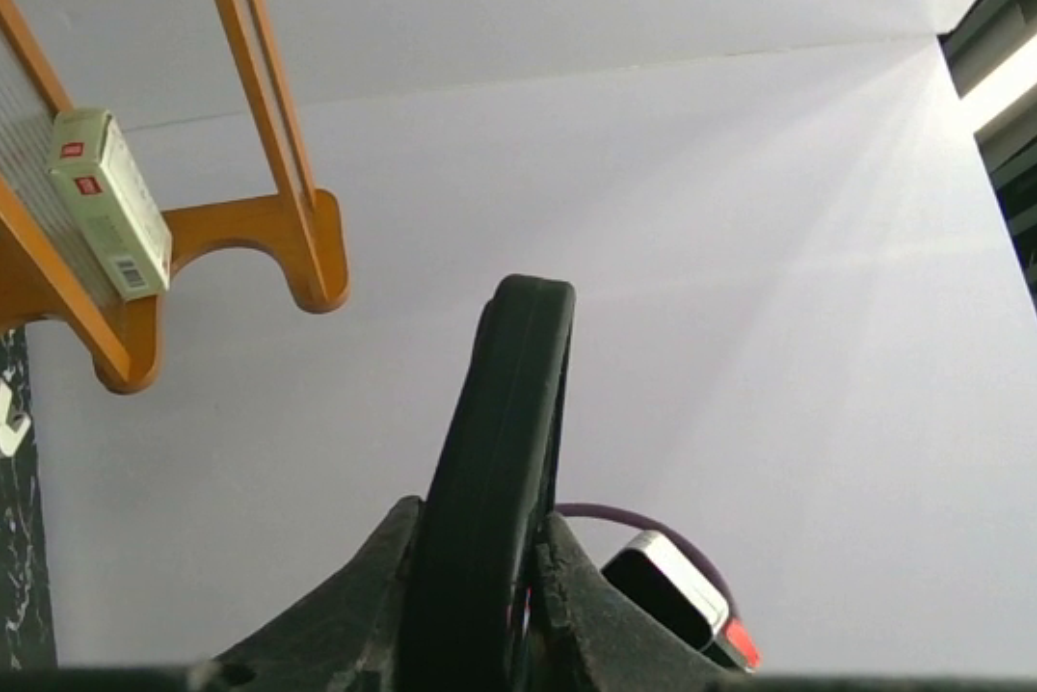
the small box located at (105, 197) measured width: 0.049 m
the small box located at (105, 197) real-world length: 0.122 m
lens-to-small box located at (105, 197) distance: 0.493 m
